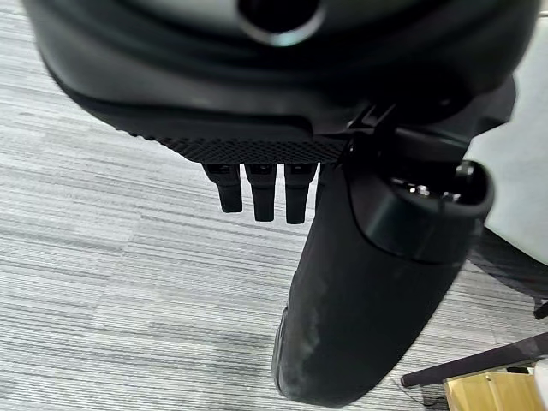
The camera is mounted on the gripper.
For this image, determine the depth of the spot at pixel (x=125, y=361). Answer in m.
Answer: Approximately 0.449 m.
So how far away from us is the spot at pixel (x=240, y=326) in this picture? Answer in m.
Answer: Approximately 0.513 m.
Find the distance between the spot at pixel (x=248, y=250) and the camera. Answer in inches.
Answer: Approximately 23.9 in.
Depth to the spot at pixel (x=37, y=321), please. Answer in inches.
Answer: Approximately 17.9 in.
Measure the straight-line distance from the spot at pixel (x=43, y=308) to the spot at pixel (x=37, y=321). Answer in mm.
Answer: Approximately 22 mm.
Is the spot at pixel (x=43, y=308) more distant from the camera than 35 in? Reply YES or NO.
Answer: NO.
